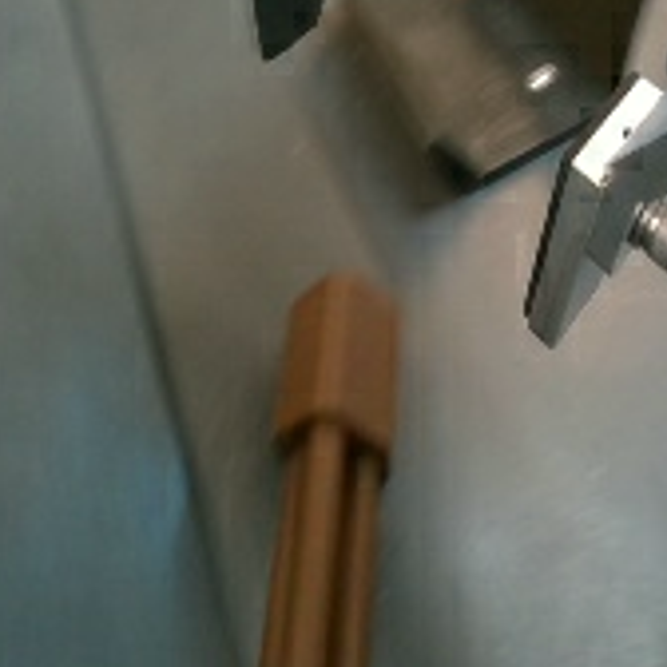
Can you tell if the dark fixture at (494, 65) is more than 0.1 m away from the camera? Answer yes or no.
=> Yes.
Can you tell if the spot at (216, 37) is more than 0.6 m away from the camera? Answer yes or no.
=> No.
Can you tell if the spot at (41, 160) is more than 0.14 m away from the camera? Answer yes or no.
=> Yes.
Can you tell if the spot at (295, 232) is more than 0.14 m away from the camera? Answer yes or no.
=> Yes.
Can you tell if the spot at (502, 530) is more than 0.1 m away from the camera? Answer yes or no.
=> Yes.
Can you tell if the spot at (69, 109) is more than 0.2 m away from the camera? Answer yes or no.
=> Yes.
